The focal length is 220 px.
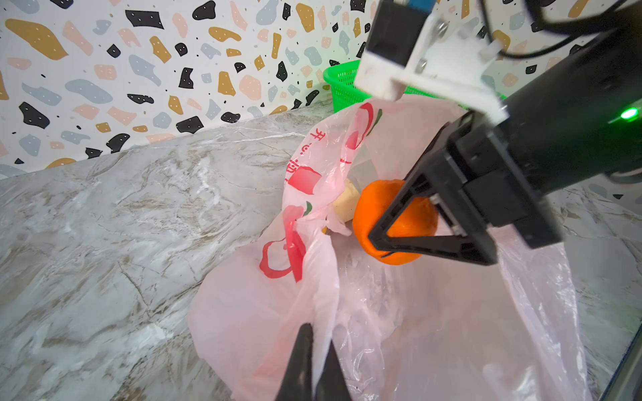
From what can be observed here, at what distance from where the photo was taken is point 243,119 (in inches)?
24.24

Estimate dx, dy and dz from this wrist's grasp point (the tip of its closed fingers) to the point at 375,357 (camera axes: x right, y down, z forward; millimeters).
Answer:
(64, 98, 152)

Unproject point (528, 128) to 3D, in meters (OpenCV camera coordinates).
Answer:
(0.107, -0.039, 0.114)

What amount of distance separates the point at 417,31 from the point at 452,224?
103mm

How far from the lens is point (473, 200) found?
0.385ft

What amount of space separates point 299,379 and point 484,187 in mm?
115

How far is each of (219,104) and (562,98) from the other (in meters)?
0.615

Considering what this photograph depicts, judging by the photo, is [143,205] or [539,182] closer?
[539,182]

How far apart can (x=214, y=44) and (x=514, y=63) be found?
68.5 cm

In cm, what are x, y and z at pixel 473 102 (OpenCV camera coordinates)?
(8.7, -5.7, 12.5)

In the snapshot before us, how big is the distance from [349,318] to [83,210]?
452 mm

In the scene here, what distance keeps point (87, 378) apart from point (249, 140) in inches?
17.15

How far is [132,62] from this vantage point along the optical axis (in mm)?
438

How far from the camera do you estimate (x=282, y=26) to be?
0.537 metres

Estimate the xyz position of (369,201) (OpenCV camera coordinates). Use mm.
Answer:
(45, -8, 192)

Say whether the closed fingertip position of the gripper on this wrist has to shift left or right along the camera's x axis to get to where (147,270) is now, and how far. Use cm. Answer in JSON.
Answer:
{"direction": "left", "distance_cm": 22.8}

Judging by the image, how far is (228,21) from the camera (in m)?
0.480

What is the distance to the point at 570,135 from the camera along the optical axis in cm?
10.4

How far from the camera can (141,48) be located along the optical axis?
434 mm

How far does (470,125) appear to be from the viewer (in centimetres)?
12.7

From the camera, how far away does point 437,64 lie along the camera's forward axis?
12.8 cm

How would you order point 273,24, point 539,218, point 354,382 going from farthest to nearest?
point 273,24
point 354,382
point 539,218

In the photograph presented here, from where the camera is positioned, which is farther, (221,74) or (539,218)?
(221,74)

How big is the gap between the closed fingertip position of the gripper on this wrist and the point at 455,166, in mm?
104

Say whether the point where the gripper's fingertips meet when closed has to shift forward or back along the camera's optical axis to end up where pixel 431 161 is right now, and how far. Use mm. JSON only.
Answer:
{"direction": "forward", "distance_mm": 24}

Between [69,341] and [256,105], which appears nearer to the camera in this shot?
[69,341]

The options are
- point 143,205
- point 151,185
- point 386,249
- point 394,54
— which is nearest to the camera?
point 394,54
